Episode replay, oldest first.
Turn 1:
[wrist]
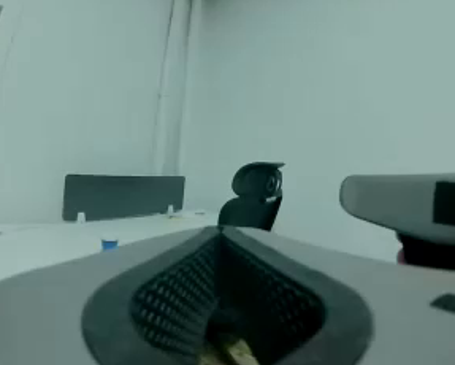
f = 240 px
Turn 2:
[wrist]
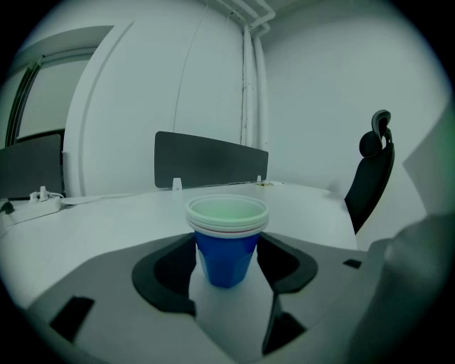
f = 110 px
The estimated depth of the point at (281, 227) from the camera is 0.2 metres.
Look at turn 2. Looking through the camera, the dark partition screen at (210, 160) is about 0.5 metres away.
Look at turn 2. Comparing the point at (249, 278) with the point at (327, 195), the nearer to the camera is the point at (249, 278).
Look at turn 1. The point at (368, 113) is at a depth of 1.2 metres.
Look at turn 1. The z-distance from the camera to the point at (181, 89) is 1.7 metres.
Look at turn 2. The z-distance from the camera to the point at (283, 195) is 0.5 metres.
